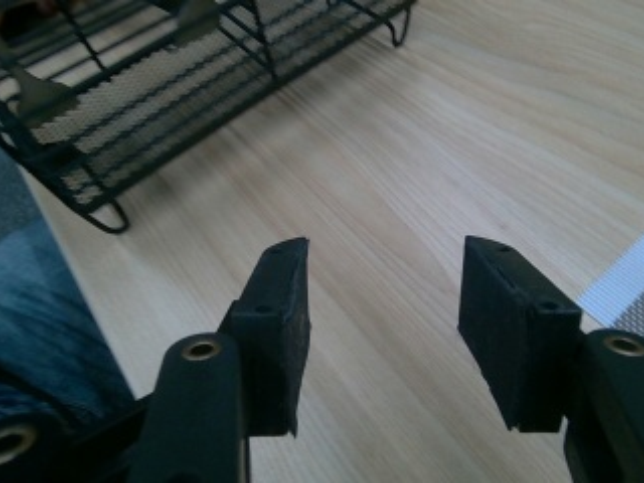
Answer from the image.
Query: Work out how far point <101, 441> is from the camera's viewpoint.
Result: About 0.064 meters.
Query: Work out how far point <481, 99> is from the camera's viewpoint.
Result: About 0.222 meters.
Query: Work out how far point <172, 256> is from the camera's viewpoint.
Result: About 0.202 meters.
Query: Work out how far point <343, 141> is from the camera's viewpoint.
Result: About 0.222 meters.
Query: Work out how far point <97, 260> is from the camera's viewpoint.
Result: About 0.208 meters.
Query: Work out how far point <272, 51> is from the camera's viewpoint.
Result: About 0.268 meters.
